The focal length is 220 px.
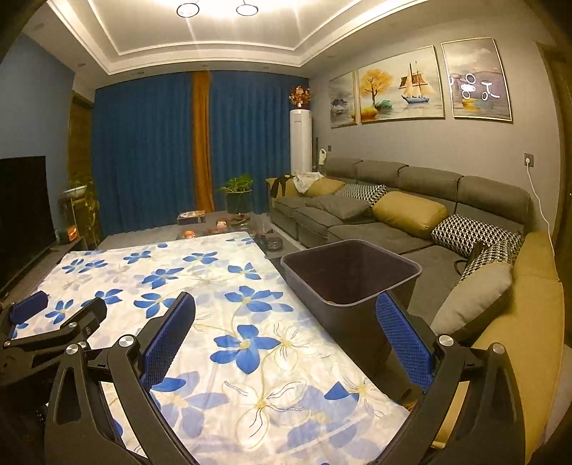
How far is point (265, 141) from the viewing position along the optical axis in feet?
10.940

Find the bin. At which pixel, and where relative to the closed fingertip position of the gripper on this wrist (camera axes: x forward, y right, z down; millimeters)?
[343,322], offset (178, 89, 97)

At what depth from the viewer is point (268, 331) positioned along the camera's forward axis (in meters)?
0.333

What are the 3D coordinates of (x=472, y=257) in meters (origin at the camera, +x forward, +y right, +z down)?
(0.835, 0.978, 0.124)

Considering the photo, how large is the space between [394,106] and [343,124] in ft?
3.112

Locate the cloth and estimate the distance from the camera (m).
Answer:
(215, 286), 0.456 m

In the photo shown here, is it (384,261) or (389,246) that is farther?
(389,246)

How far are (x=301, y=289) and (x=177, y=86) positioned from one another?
3.549 metres

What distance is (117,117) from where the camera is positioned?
2.247m

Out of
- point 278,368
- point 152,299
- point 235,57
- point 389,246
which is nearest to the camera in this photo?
point 278,368

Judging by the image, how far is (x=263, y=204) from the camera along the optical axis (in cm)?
362.9

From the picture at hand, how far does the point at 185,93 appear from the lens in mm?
2593

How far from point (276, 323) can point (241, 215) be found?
0.863 meters

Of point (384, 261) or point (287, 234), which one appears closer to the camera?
point (384, 261)

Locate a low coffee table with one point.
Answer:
(229, 221)

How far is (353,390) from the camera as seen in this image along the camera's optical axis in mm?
217

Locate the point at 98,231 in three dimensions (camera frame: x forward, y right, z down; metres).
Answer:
(2.240, -2.556, -0.027)

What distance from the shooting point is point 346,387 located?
0.222 m

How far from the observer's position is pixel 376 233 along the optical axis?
5.073 feet

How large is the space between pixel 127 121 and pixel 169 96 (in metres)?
0.745
